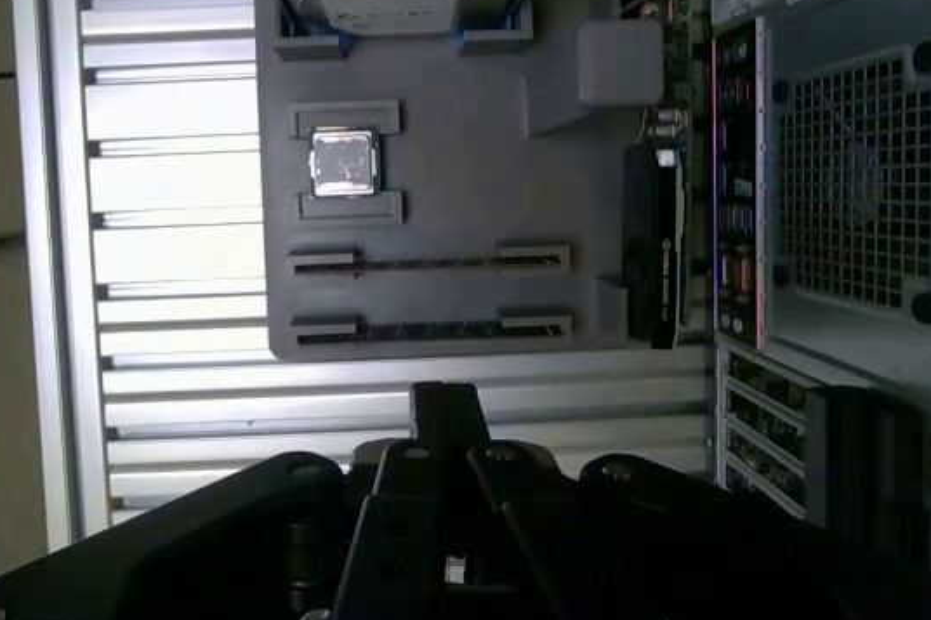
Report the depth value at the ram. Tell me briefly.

Depth: 36.8 cm.

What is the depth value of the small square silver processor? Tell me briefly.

About 35.5 cm from the camera.

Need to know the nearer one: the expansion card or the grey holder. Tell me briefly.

The expansion card is in front.

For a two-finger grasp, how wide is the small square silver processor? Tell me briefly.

My estimate is 3.4 cm.

